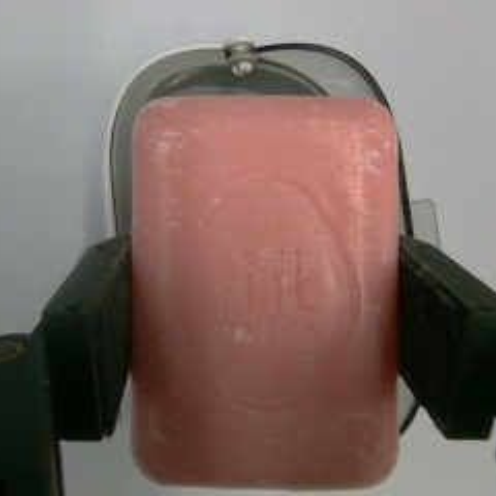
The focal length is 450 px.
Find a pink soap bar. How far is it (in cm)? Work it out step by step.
Position in the image: (263, 180)
Opposite edges: (133, 293), (395, 293)
Apparent size = 395 − 133 = 262 px
Real size ≈ 4.7 cm
Depth = focal length × real size / apparent size = 450 × 4.7 / 262 = 8.1 cm
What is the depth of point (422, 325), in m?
0.076
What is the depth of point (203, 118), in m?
0.079
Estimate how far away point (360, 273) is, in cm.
7.8
